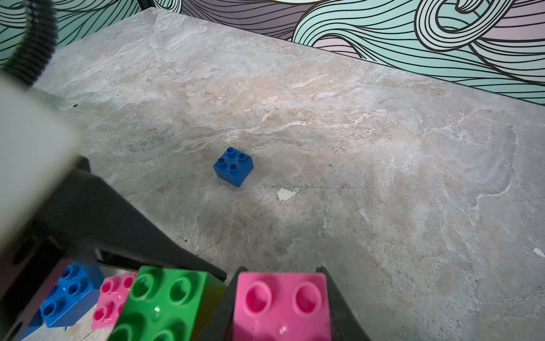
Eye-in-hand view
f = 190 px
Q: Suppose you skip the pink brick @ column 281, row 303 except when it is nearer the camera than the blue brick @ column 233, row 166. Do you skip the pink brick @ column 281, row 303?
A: no
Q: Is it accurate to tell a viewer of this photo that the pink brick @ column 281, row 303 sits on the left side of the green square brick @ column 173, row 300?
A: no
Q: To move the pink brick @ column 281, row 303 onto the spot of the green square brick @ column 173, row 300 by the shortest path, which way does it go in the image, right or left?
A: left
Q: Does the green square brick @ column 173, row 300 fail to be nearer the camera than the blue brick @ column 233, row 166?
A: no
